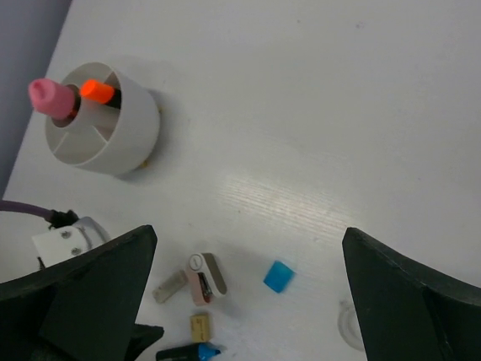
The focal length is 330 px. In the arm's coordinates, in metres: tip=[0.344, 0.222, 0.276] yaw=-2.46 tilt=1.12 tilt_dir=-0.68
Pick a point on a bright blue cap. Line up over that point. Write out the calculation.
Bright blue cap: at (280, 275)
Where the gripper would land: (344, 251)
Gap right in the image ≈ -0.075 m
Gap up in the image ≈ -0.027 m
Image right, in the arm's axes = (cos(yaw), sin(yaw)) = (cos(-2.46), sin(-2.46)) = (-0.777, -0.630)
Image up, in the arm's axes = (-sin(yaw), cos(yaw)) = (0.630, -0.777)
Move = gap right * image right + gap up * image up = -0.075 * (-0.777, -0.630) + (-0.027) * (0.630, -0.777) = (0.041, 0.068) m
Target = tip + move = (0.344, 0.222) + (0.041, 0.068) = (0.385, 0.290) m
Length of the move = sqrt(0.041^2 + 0.068^2) = 0.079 m
Lined up before moving (within 0.02 m)? 0.079 >= 0.02, so no
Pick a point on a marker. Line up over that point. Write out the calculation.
Marker: at (55, 99)
Where the gripper would land: (344, 251)
Gap right in the image ≈ -0.306 m
Gap up in the image ≈ 0.176 m
Image right, in the arm's axes = (cos(yaw), sin(yaw)) = (cos(-2.46), sin(-2.46)) = (-0.777, -0.630)
Image up, in the arm's axes = (-sin(yaw), cos(yaw)) = (0.630, -0.777)
Move = gap right * image right + gap up * image up = -0.306 * (-0.777, -0.630) + 0.176 * (0.630, -0.777) = (0.349, 0.056) m
Target = tip + move = (0.344, 0.222) + (0.349, 0.056) = (0.693, 0.278) m
Length of the move = sqrt(0.349^2 + 0.056^2) = 0.353 m
Lined up before moving (within 0.02 m)? 0.353 >= 0.02, so no
